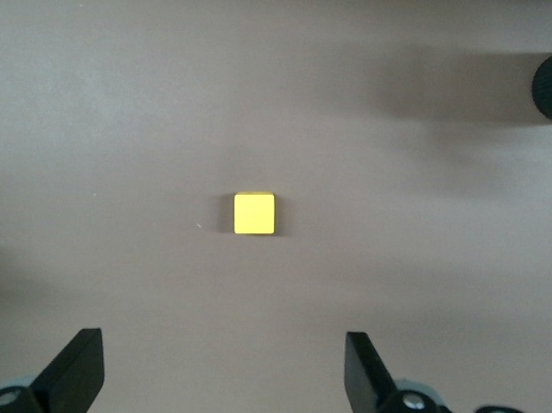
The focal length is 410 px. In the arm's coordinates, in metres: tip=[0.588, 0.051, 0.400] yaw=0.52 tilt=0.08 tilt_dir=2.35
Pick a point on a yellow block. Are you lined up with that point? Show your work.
Yellow block: pixel (254, 207)
Spot straight below the gripper: (249, 228)
Gap right in the image: about 0.006 m
Gap up in the image: about 0.028 m
Image right, in the arm's axes = (cos(yaw), sin(yaw)) = (cos(0.52), sin(0.52)) = (0.868, 0.497)
Image up, in the arm's axes = (-sin(yaw), cos(yaw)) = (-0.497, 0.868)
Move = gap right * image right + gap up * image up = 0.006 * (0.868, 0.497) + 0.028 * (-0.497, 0.868) = (-0.009, 0.027) m
Goal = tip + move = (0.588, 0.051) + (-0.009, 0.027) = (0.579, 0.078) m
Length of the move = sqrt((-0.009)^2 + 0.027^2) = 0.028 m
Lined up (within 0.02 m)? 0.028 >= 0.02, so no
